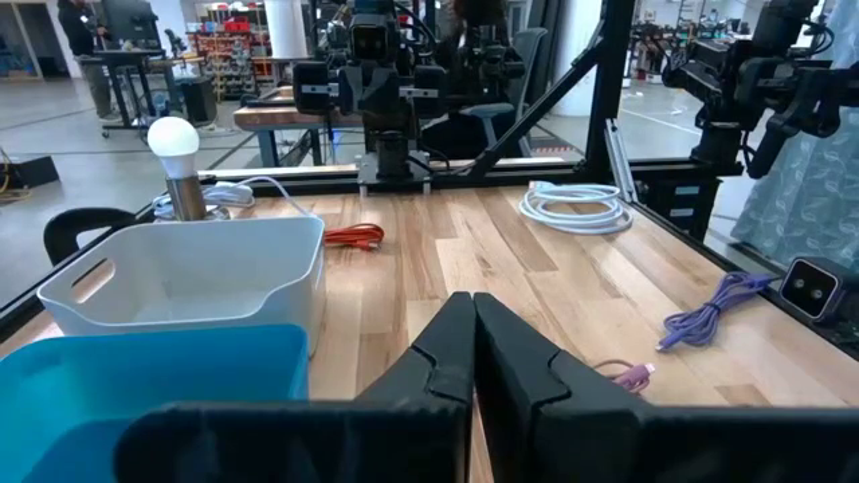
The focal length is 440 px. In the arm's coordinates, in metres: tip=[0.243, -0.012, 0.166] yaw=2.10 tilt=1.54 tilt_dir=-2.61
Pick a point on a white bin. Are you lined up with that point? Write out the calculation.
White bin: pixel (207, 274)
Spot straight below the gripper: below the image
Offset right in the image ≈ -0.253 m
Offset up in the image ≈ 0.320 m
Image right, in the arm's axes = (cos(yaw), sin(yaw)) = (cos(2.10), sin(2.10)) = (-0.505, 0.863)
Image up, in the arm's axes = (-sin(yaw), cos(yaw)) = (-0.863, -0.505)
Move = offset right × image right + offset up × image up = -0.253 × (-0.505, 0.863) + 0.320 × (-0.863, -0.505) = (-0.148, -0.380) m
New position = tip + move = (0.243, -0.012) + (-0.148, -0.380) = (0.095, -0.392) m
Length of the move = √((-0.148)² + (-0.380)²) = 0.408 m
Lined up (within 0.02 m)? 0.408 ≥ 0.02, so no
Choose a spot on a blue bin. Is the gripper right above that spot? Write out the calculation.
Blue bin: pixel (82, 383)
Spot straight below the gripper: below the image
Offset right in the image ≈ -0.258 m
Offset up in the image ≈ 0.149 m
Image right, in the arm's axes = (cos(yaw), sin(yaw)) = (cos(2.10), sin(2.10)) = (-0.505, 0.863)
Image up, in the arm's axes = (-sin(yaw), cos(yaw)) = (-0.863, -0.505)
Move = offset right × image right + offset up × image up = -0.258 × (-0.505, 0.863) + 0.149 × (-0.863, -0.505) = (0.002, -0.298) m
New position = tip + move = (0.243, -0.012) + (0.002, -0.298) = (0.245, -0.310) m
Length of the move = √(0.002² + (-0.298)²) = 0.298 m
Lined up (within 0.02 m)? 0.298 ≥ 0.02, so no
